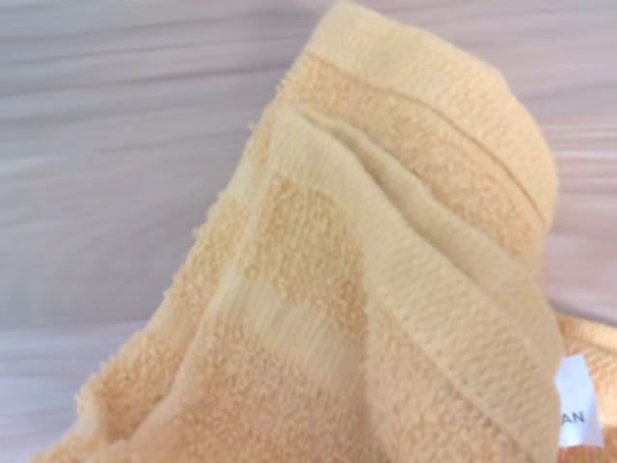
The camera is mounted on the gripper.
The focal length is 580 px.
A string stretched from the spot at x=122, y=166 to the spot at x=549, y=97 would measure 0.144m.
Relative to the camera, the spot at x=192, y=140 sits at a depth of 0.196m.
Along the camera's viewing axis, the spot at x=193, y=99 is 0.198m out.
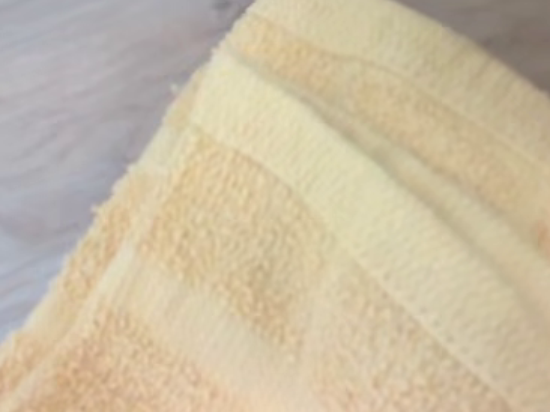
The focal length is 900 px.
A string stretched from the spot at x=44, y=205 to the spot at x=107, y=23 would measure 0.050m.
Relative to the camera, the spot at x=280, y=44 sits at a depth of 0.222m.
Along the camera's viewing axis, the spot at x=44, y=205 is 0.233m out.
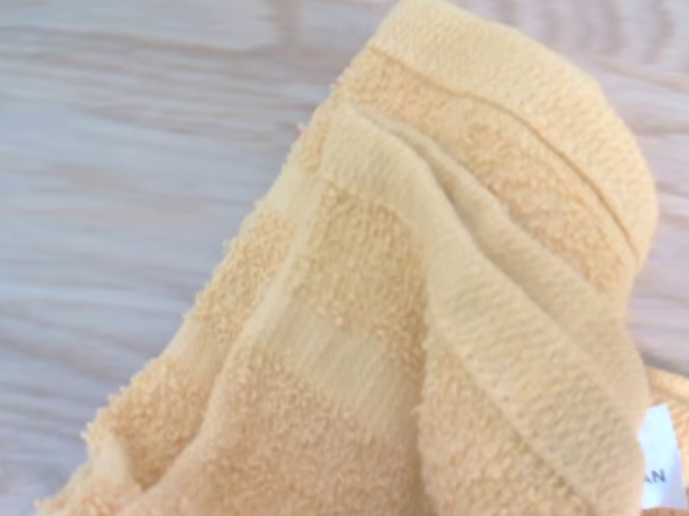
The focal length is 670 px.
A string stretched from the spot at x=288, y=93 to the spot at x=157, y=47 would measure 0.050m.
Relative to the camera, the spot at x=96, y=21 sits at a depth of 0.247m.
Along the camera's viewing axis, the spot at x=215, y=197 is 0.236m out.
